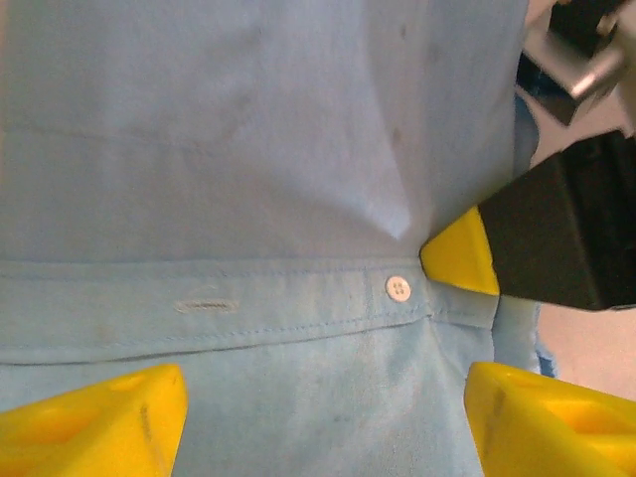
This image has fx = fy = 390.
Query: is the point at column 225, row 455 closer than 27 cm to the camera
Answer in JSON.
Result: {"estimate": true}
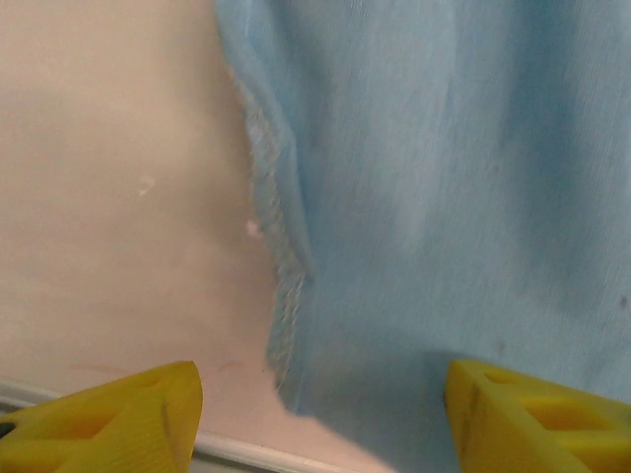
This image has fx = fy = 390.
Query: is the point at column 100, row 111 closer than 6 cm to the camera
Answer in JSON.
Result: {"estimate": false}
